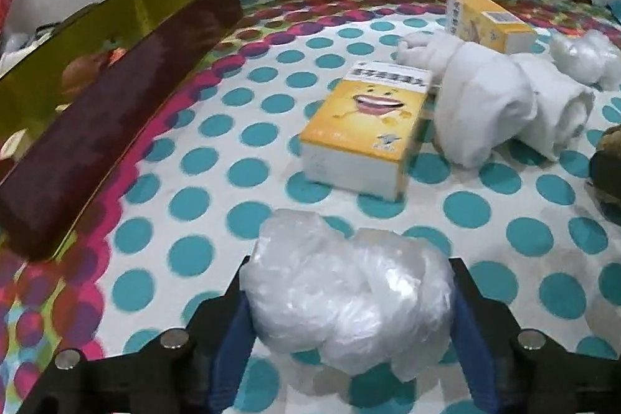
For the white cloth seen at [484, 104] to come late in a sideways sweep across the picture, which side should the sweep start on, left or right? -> left
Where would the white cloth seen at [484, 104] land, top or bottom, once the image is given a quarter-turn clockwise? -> bottom
